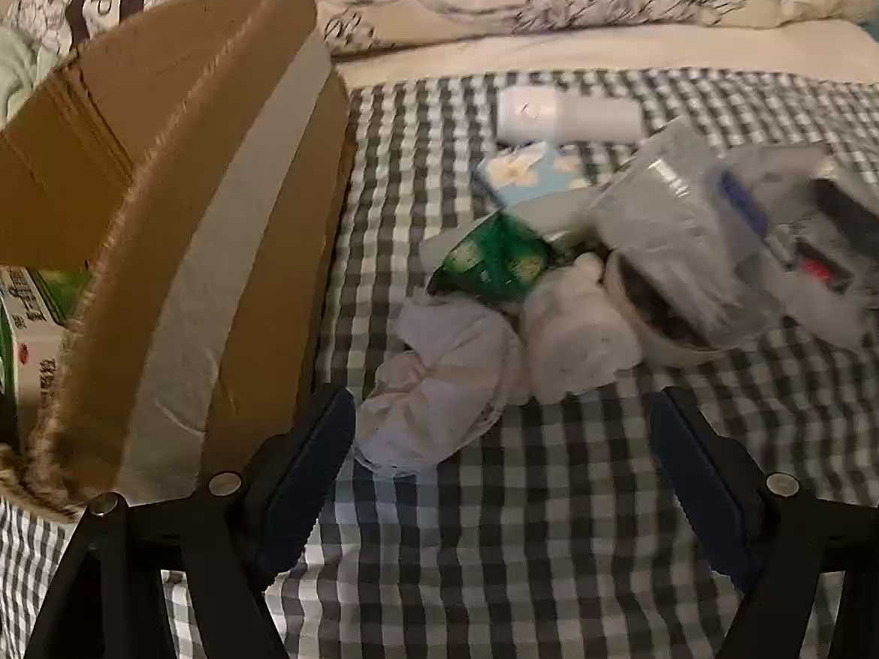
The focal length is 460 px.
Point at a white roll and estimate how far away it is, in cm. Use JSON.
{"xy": [578, 341], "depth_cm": 18.7}
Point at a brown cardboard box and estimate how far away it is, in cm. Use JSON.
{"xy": [164, 221], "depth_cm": 10.4}
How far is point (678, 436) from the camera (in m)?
0.091
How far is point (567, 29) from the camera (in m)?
0.414
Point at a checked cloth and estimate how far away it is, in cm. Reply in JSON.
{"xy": [518, 581], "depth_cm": 16.1}
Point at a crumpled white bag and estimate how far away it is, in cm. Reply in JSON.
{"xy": [442, 394], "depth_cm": 18.5}
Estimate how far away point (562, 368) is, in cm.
19.0
